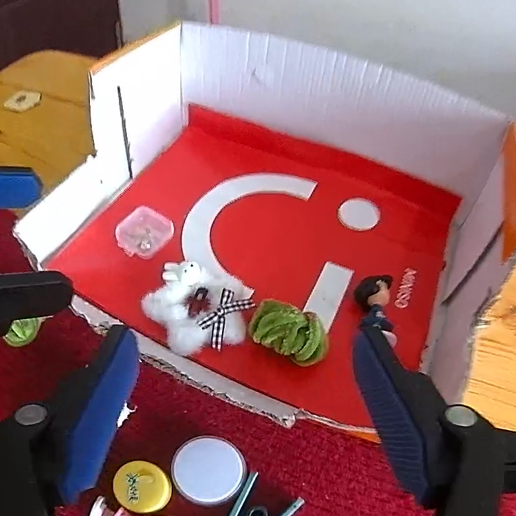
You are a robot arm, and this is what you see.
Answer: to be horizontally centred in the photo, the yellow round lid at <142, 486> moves right.
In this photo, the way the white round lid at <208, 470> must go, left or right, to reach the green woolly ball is right.
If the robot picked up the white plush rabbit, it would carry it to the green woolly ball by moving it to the right in the frame.
